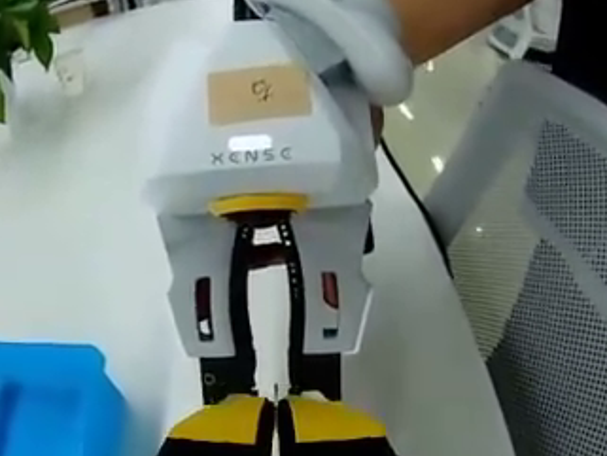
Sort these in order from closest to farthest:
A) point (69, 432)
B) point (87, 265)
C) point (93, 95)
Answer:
1. point (69, 432)
2. point (87, 265)
3. point (93, 95)

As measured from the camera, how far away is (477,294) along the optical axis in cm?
32.6

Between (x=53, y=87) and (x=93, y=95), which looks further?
(x=53, y=87)

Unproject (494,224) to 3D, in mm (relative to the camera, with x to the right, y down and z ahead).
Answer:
(164, -2, 315)

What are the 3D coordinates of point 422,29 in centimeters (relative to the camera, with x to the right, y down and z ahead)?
(6.7, -10.8, 19.5)

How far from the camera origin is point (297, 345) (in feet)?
0.516

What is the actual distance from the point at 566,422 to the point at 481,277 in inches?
6.00

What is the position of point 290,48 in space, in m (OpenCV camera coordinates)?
(-0.003, -0.046, 0.096)

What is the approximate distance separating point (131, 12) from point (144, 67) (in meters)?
0.914

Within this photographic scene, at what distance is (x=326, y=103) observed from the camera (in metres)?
0.095

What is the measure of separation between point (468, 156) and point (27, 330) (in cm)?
39.9

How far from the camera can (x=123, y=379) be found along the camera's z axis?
0.238 metres

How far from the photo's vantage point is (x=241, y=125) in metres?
0.091

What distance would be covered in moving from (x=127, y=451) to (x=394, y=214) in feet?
0.934

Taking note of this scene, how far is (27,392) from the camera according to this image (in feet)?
0.712

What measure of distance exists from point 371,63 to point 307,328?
102 mm

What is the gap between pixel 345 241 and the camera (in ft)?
0.510

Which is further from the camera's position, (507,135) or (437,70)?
(437,70)

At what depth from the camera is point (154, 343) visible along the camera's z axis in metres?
0.260

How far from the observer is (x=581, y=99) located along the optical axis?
0.222 m

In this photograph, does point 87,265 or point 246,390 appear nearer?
point 246,390

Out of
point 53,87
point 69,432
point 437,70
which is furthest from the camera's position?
point 437,70

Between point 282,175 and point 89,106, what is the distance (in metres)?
0.638
